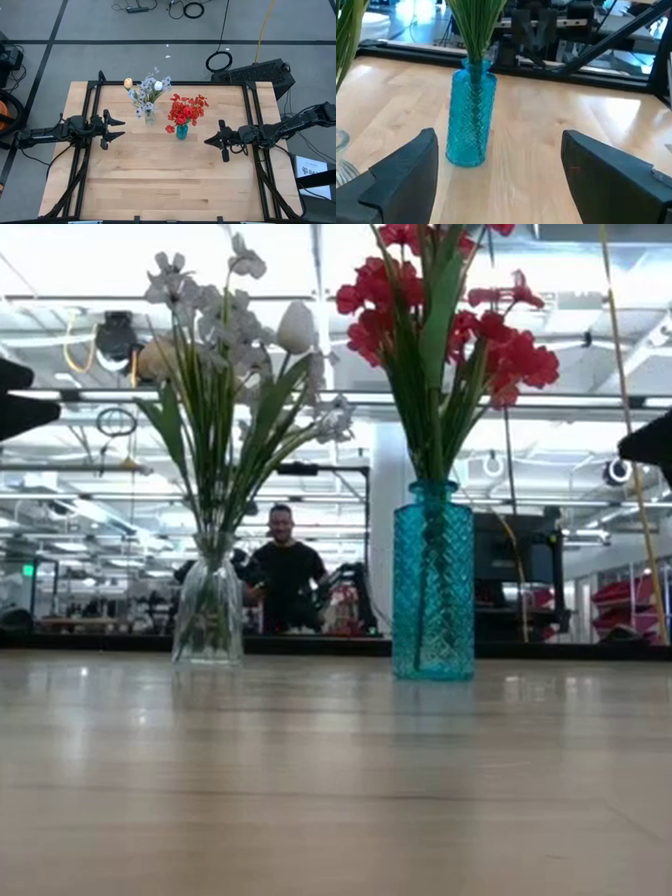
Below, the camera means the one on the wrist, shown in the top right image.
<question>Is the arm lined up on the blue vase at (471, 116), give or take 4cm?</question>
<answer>no</answer>
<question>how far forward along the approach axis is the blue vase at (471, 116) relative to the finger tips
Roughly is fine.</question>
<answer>24cm</answer>
